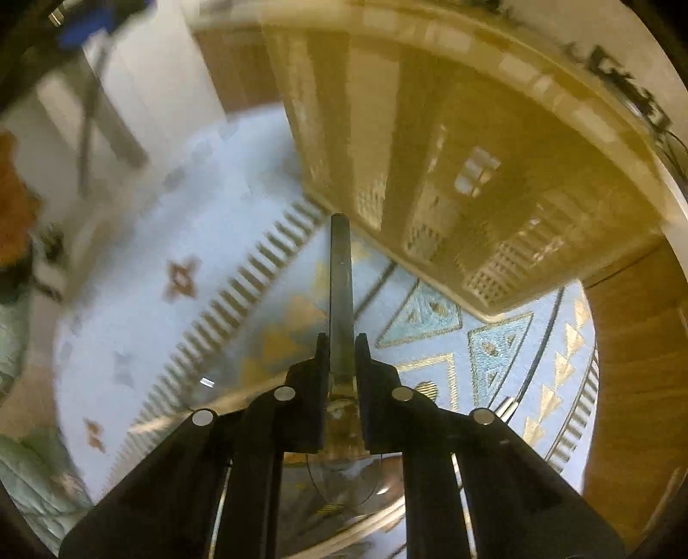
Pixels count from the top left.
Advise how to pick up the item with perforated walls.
Grip it by its rim and lift it slowly, keeping it level in case there is something inside.

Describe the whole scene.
A black gripper reaches over a rounded surface with a pale blue covering patterned with triangles, stripes and small motifs. A yellowish slotted plastic container sits toward the upper right, with brown wood visible beyond the edge. The left side is blurry, with a quilted-looking pale green fabric in the lower corner.

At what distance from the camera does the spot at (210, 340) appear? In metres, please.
0.168 m

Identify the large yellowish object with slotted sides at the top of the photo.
It is a plastic basket.

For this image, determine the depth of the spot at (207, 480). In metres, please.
0.048 m

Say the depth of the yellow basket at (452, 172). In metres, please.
0.083 m

